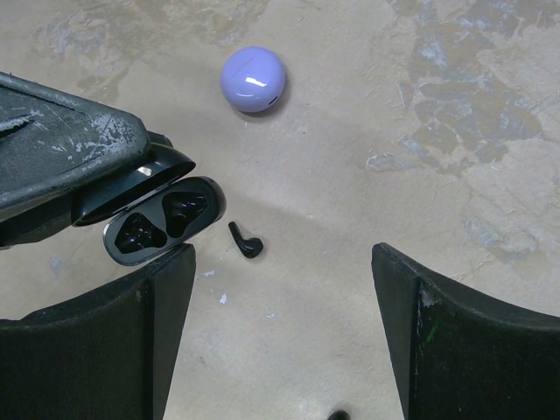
To pick up the pale lavender dome-shaped disc, how wide is it across? (Unit: inches) Leave out the unit.
1.9
What is the depth value of the pale lavender dome-shaped disc? (Unit: inches) Leave out the unit.
9.9
